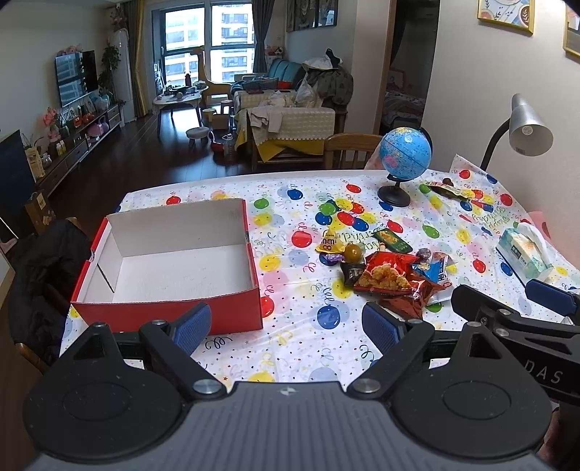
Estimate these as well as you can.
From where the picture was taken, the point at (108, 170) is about 8.0 ft away.
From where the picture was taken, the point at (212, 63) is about 13.2 ft away.
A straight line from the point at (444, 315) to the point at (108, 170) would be 10.3 ft long.
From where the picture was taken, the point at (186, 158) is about 8.6 ft away.
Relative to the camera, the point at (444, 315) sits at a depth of 1.4 ft.
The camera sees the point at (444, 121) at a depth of 3.6 ft.
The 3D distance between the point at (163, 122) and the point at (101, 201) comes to 7.2 ft.
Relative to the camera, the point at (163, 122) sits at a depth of 11.8 ft.
